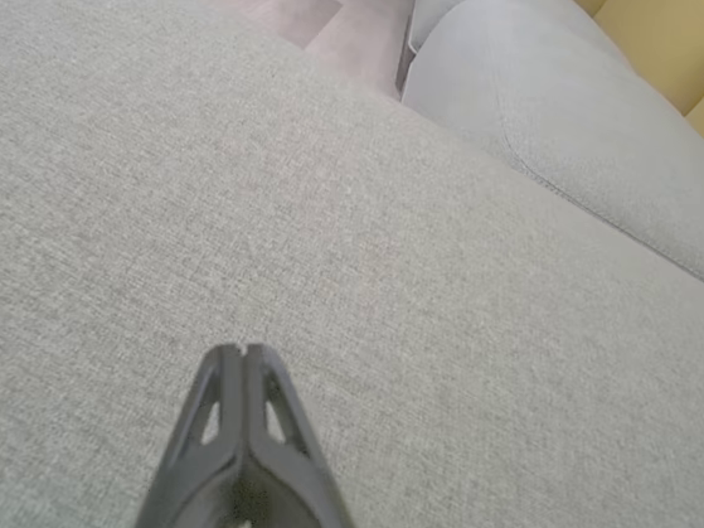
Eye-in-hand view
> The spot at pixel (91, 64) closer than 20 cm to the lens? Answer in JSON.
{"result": false}
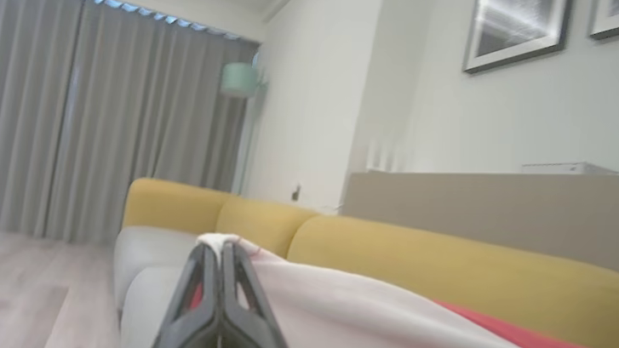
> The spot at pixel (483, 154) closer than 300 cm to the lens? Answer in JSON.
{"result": true}
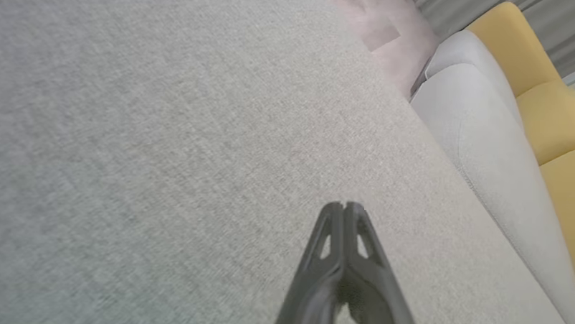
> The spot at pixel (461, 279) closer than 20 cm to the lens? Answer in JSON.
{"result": false}
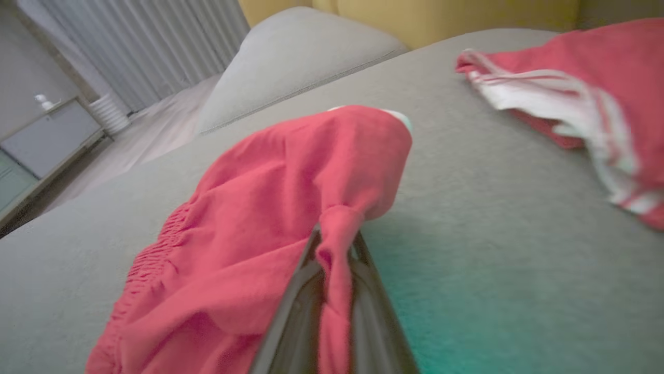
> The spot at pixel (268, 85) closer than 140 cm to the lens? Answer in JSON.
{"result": true}
